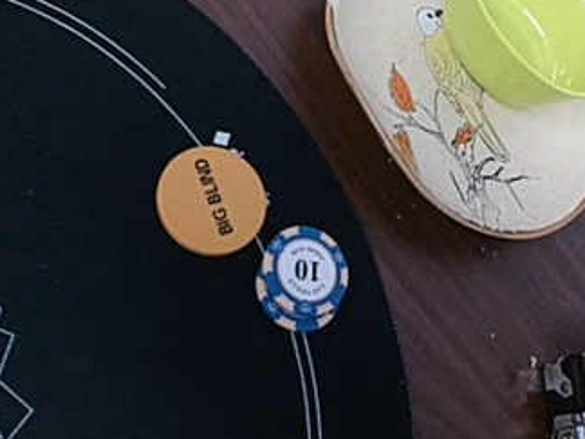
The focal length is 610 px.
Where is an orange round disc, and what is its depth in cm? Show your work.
Position in the image: (210, 194)
Edges: (157, 201), (266, 201)
Size in the image = 266 - 157 = 109 px
Real size: about 4.8 cm
Depth = focal length * real size / size in the image = 610 * 4.8 / 109 = 26.9 cm
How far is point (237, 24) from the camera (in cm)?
28.9
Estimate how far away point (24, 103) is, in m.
0.221
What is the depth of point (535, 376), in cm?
33.0
